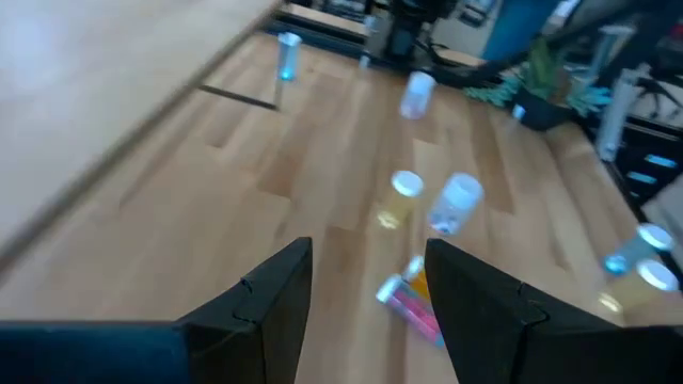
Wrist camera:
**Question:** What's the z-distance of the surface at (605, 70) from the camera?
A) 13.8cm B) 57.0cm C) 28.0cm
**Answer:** B)

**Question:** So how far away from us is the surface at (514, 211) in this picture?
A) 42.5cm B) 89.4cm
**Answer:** A)

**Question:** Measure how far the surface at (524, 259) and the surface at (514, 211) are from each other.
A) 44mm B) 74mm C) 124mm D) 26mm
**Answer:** B)

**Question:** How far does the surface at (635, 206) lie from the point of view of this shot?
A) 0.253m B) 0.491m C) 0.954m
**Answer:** B)

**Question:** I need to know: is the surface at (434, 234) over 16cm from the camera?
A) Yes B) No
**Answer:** A)

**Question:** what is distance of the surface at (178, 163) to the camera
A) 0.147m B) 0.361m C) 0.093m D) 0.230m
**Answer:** B)

